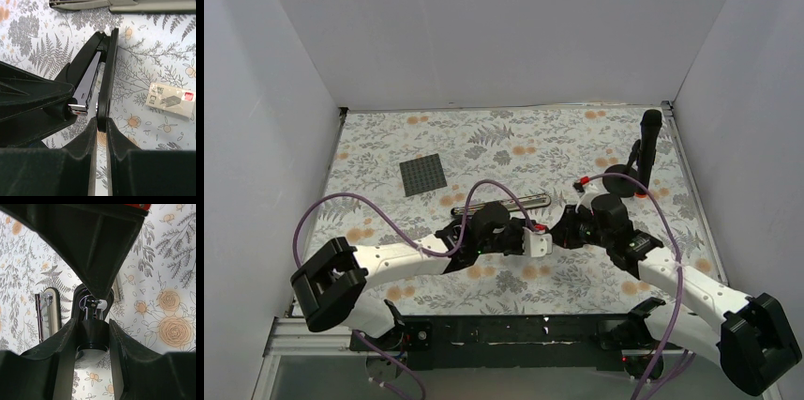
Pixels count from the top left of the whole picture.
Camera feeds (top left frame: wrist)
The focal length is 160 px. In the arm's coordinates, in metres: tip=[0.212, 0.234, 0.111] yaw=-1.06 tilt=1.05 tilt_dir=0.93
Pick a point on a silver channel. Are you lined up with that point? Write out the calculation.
Silver channel: pixel (89, 82)
Spot straight below the gripper: (143, 116)
Gap right in the picture ~ -0.020 m
Gap up in the picture ~ 0.038 m
Picture right, in the arm's axes = (cos(yaw), sin(yaw)) = (cos(-1.06), sin(-1.06)) = (0.489, -0.872)
Picture up, in the arm's axes = (-sin(yaw), cos(yaw)) = (0.872, 0.489)
Move = gap right * picture right + gap up * picture up = -0.020 * (0.489, -0.872) + 0.038 * (0.872, 0.489) = (0.023, 0.036) m
New position = tip + move = (0.212, 0.234) + (0.023, 0.036) = (0.235, 0.270) m
Length of the move = sqrt(0.023**2 + 0.036**2) = 0.043 m
Lined up (within 0.02 m)? 0.043 >= 0.02, so no
